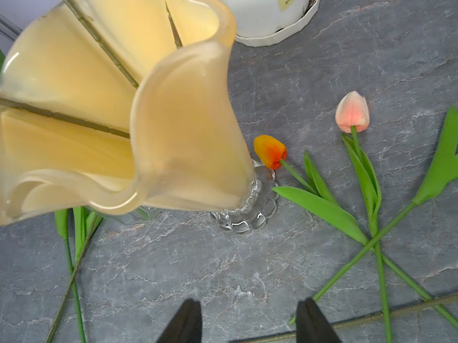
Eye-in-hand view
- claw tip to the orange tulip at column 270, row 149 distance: 218 millimetres
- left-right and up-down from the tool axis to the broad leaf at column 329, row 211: right 84 millimetres / down 67 millimetres
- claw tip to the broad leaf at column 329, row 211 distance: 191 millimetres
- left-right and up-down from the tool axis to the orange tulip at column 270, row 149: right 27 millimetres / down 26 millimetres
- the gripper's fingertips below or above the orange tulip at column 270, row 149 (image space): below
